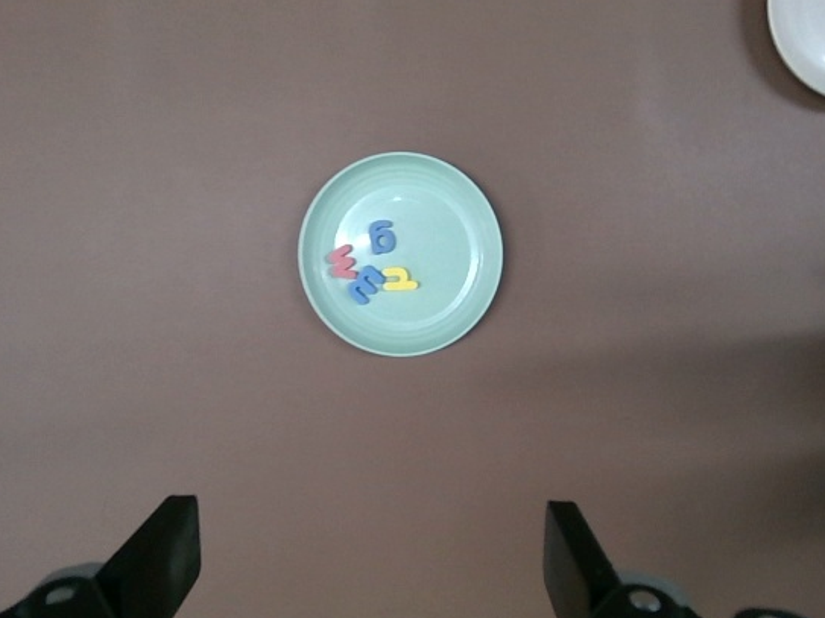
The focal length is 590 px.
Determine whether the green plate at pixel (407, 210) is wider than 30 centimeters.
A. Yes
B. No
B. No
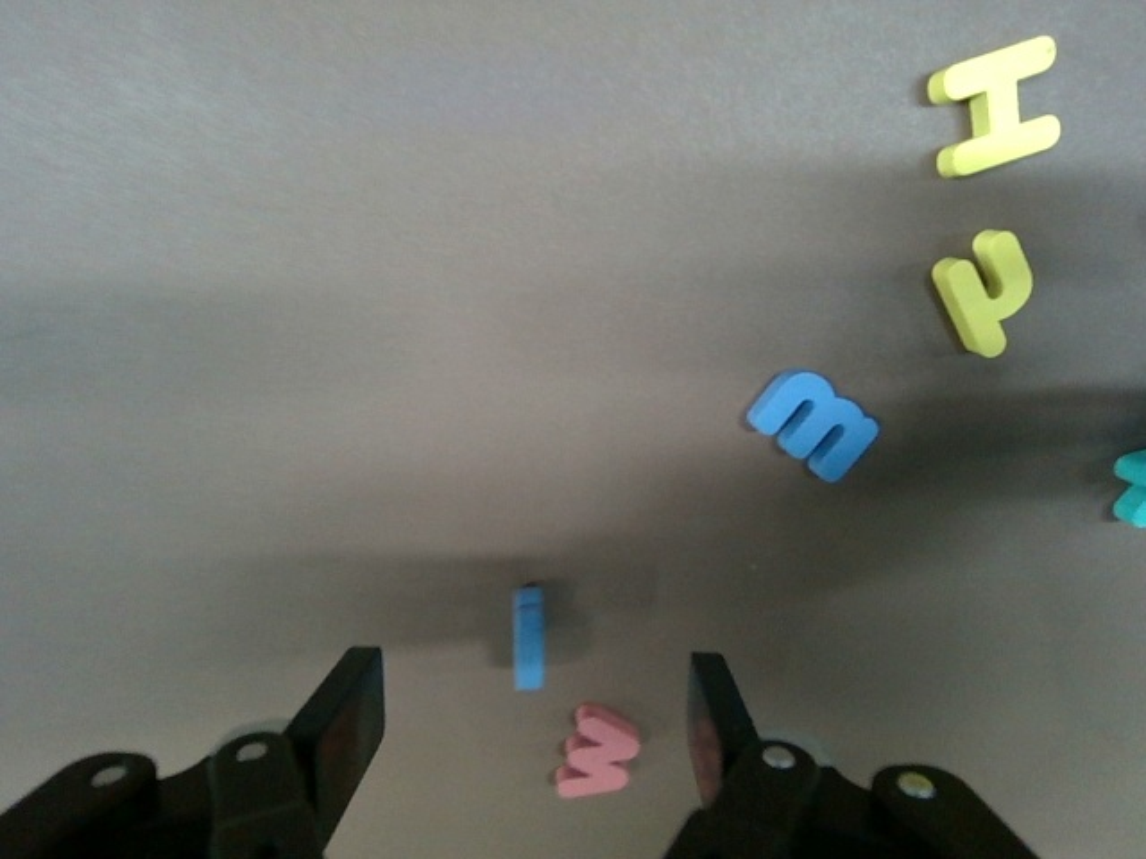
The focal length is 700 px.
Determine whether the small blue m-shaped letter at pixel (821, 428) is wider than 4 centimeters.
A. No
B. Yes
A. No
